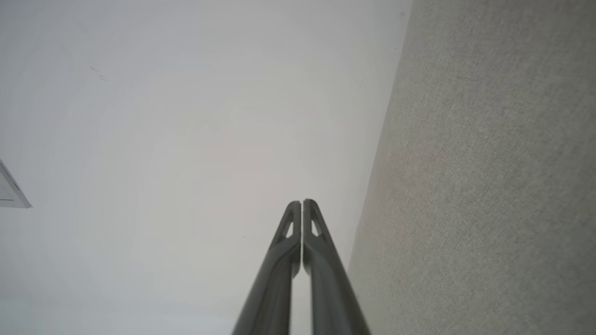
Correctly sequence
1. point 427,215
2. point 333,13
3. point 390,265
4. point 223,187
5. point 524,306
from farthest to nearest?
1. point 223,187
2. point 333,13
3. point 390,265
4. point 427,215
5. point 524,306

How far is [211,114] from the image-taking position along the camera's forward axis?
1.696ft

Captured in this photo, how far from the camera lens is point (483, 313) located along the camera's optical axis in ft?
0.546

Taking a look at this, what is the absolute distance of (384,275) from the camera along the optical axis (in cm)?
34.2

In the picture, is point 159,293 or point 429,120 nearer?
point 429,120

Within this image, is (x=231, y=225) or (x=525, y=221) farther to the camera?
(x=231, y=225)

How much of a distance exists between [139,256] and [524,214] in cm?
81.0

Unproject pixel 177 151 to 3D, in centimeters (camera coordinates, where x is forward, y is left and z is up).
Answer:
(54.5, 28.6, 3.5)

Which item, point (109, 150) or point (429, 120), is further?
point (109, 150)

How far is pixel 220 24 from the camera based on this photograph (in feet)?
1.477

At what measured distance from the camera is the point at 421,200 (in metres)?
0.253

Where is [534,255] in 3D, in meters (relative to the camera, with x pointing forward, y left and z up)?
(0.133, -0.144, -0.054)

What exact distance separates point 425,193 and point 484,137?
90 mm

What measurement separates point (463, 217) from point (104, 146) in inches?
27.04

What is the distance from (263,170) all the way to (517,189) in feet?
1.594

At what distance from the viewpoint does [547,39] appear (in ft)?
0.416

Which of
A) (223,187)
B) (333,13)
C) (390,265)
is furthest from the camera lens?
(223,187)

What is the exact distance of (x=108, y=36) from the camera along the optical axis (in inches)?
17.70

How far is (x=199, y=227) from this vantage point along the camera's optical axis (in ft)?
2.053

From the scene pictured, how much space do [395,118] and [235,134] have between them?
349mm

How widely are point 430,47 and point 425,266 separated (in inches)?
9.47

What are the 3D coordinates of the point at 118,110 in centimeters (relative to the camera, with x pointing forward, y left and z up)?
(50.3, 39.8, 12.4)

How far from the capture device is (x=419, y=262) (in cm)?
24.8
